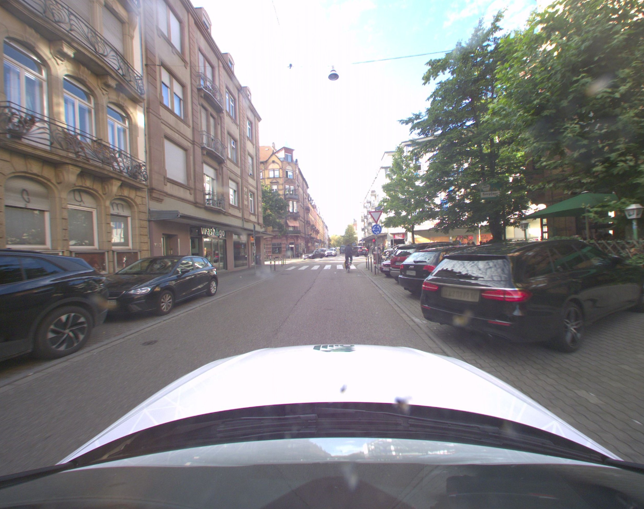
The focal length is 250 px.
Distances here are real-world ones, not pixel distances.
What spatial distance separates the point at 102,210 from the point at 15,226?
2322mm

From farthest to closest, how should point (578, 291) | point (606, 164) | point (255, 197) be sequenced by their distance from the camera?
point (255, 197) → point (606, 164) → point (578, 291)

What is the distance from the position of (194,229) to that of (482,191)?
15.6 meters

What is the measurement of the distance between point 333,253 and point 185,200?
36.0 m

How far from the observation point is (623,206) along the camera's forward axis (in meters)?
6.74

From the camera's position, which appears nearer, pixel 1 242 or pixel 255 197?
pixel 1 242

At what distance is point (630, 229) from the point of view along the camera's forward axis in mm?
7242

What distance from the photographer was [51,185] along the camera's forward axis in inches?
295

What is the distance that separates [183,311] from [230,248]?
41.6ft

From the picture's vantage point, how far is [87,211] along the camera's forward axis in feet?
29.2

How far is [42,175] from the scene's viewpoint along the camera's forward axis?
7.23 metres

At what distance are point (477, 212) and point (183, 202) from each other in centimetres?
1517

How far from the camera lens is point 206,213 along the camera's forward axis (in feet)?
52.0

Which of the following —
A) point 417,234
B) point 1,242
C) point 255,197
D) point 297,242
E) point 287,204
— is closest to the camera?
point 1,242

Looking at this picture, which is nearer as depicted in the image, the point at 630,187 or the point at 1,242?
the point at 1,242

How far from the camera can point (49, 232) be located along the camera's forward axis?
765 cm

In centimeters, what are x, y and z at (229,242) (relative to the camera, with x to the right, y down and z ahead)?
(-676, -90, 1867)

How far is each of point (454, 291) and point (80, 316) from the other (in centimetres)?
585

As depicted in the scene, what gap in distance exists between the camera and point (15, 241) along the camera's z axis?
271 inches

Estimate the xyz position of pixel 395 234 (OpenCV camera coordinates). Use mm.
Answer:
(12298, -3380, 41407)

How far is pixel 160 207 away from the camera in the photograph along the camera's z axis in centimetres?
1184

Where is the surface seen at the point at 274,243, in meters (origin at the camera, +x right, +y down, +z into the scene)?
(-9.79, -2.27, 52.58)

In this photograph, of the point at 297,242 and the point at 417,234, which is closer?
the point at 417,234
